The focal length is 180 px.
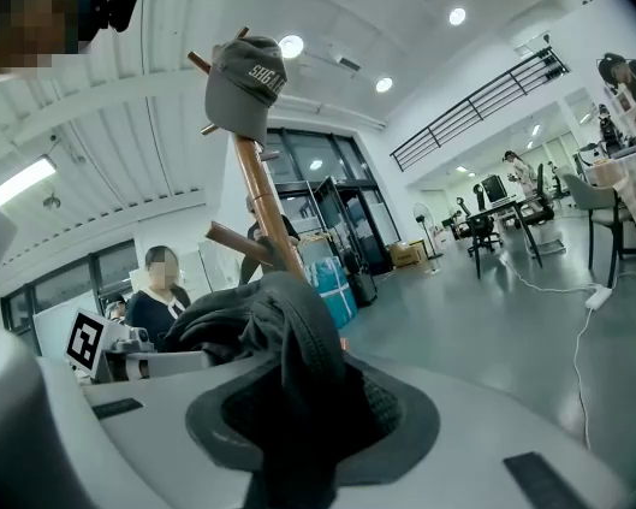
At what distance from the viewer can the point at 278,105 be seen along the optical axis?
3.653 metres

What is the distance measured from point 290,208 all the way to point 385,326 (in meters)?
3.035

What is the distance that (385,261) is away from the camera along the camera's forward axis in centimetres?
463.3

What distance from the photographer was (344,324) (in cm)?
224.8

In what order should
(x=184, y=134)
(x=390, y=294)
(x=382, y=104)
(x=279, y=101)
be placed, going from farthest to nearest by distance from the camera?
(x=382, y=104)
(x=279, y=101)
(x=390, y=294)
(x=184, y=134)

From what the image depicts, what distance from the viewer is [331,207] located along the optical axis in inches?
148.10

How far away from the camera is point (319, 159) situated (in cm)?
463.0

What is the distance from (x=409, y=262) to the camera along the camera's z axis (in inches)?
171.58

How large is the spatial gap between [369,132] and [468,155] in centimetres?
323.1

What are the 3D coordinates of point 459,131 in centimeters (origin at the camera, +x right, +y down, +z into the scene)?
(394.6, -344.1, 378.0)

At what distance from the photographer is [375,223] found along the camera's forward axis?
4805 mm

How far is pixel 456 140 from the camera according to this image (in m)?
3.944

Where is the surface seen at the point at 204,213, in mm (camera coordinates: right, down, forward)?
(-1786, -660, 2571)

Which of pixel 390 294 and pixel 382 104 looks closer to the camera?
pixel 390 294

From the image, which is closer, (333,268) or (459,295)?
(459,295)

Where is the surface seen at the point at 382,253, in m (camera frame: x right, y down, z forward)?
(1.718, -0.037, 4.664)

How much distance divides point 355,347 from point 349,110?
6.125 metres

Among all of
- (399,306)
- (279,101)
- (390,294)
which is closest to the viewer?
(399,306)

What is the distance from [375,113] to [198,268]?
666.1cm

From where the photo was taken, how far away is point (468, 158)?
13.759 feet

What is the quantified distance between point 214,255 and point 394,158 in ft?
20.696

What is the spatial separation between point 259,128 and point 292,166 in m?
4.376

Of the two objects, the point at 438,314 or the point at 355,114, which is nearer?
the point at 438,314
